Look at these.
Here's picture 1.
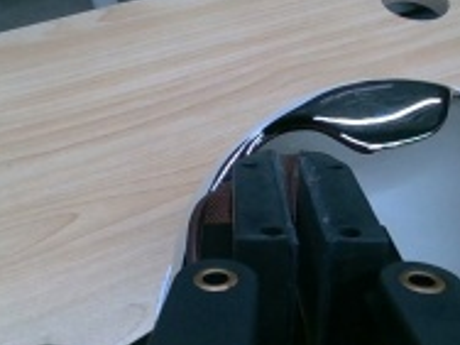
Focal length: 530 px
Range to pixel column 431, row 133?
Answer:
About 5.9 in.
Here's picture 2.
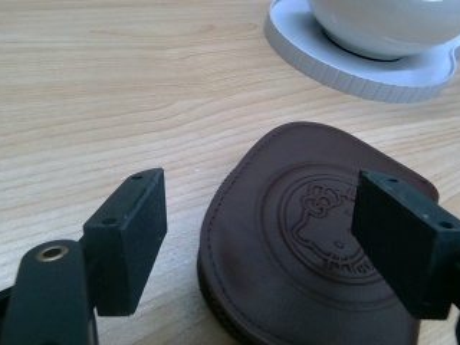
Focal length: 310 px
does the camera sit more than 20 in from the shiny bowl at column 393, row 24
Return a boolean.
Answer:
False
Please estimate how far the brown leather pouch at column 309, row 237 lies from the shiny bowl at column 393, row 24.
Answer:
That's roughly 6.8 in.
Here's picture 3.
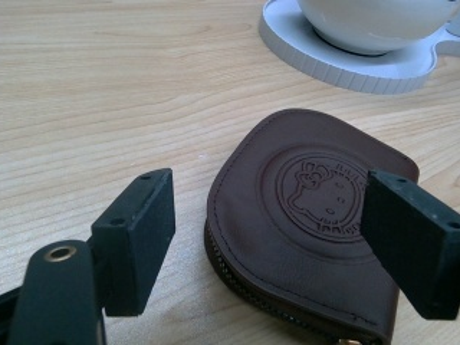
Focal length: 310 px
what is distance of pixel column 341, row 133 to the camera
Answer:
Around 6.4 in.
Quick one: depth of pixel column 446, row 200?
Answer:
7.2 in.
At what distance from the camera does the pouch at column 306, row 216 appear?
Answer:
About 5.0 in from the camera.
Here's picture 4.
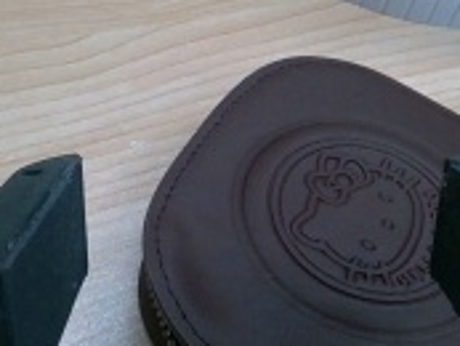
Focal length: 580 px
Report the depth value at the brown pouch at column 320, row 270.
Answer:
About 5.0 in from the camera.
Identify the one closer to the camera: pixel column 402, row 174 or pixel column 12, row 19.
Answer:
Going with pixel column 402, row 174.
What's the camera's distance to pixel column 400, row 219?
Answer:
It's roughly 5.6 in from the lens.
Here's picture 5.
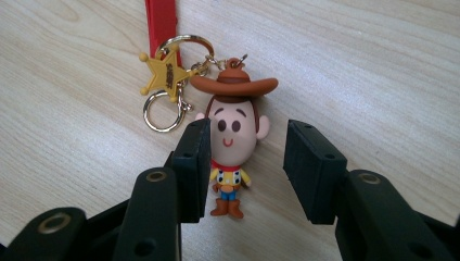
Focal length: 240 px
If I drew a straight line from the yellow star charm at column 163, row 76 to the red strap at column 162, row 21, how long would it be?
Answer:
Just about 1.3 in.
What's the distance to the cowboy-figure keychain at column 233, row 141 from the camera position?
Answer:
Roughly 3.6 in.
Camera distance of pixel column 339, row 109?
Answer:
The depth is 4.9 in.
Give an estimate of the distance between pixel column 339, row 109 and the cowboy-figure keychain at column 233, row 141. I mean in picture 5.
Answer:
That's roughly 2.7 in.
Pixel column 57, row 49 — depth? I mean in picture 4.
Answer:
Estimated at 7.8 in.
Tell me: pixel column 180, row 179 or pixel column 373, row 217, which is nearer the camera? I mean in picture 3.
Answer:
Pixel column 373, row 217, by the look of it.
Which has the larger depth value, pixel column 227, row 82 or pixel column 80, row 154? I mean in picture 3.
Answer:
The more distant is pixel column 227, row 82.
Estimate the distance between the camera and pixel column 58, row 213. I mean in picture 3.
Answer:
Pixel column 58, row 213 sits about 5.5 in away.
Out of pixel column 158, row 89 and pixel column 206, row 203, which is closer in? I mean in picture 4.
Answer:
pixel column 206, row 203
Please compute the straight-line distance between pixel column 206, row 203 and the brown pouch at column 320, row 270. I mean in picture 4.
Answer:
Just about 1.2 in.
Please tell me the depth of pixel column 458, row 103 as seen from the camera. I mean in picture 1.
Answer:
6.7 in from the camera.
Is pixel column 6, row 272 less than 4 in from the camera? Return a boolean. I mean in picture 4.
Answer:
True
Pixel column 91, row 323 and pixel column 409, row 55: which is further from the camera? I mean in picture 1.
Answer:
Pixel column 409, row 55 is the more distant one.
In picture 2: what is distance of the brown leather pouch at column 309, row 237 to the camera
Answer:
Depth: 4.6 in.
